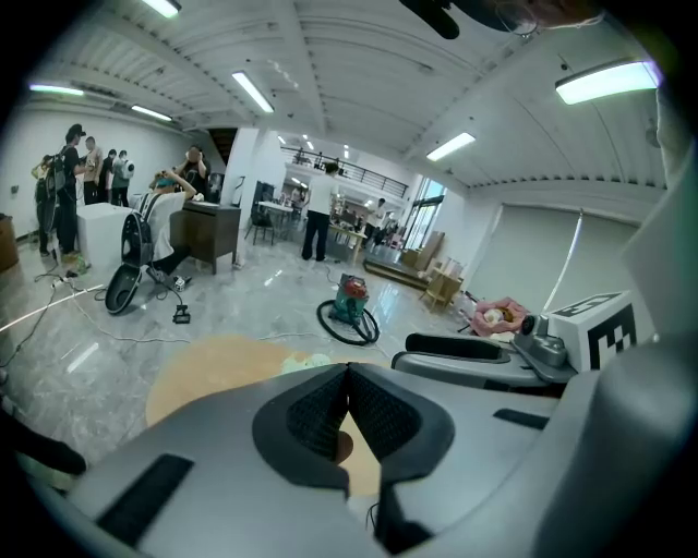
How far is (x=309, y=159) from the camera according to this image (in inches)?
190.34

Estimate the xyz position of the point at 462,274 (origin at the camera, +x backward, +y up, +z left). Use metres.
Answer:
(-3.177, 0.172, -2.496)

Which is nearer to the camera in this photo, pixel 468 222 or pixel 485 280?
pixel 485 280

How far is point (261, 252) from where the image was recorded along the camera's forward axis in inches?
106.66

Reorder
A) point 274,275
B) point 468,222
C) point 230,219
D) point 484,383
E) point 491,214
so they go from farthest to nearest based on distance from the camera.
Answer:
point 468,222 → point 491,214 → point 274,275 → point 230,219 → point 484,383

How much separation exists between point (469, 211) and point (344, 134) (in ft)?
11.320

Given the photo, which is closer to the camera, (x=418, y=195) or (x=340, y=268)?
(x=340, y=268)

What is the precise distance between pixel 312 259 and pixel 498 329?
3.266 m

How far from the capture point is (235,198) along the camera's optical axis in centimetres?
390.0

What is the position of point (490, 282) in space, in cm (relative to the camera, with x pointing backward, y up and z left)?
(-262.3, -1.6, -274.4)

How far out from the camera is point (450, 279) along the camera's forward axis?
263.4 cm

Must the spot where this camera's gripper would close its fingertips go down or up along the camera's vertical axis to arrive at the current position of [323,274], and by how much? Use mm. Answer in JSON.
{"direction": "up", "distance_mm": 184}

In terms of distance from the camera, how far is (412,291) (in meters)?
3.458

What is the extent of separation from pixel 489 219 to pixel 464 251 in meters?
0.881

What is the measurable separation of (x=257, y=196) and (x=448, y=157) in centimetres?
462.8

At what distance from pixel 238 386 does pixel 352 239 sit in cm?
401.7

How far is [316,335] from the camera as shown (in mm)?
1410

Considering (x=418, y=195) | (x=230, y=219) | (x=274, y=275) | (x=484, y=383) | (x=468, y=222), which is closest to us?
(x=484, y=383)

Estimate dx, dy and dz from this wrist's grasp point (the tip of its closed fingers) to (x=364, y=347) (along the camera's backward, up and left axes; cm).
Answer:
(-135.8, -55.1, -14.7)

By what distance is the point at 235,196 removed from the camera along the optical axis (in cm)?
387.4

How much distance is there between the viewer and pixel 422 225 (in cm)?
522.3

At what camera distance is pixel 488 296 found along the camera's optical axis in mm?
2602

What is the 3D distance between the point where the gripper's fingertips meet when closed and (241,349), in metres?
0.630

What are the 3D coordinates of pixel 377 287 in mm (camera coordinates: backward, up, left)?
(-3007, -97, -548)

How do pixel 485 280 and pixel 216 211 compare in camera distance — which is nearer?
pixel 216 211

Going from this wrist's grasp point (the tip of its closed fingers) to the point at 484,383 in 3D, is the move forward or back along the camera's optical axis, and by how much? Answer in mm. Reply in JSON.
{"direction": "back", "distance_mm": 33}

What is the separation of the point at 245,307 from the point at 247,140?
4733mm
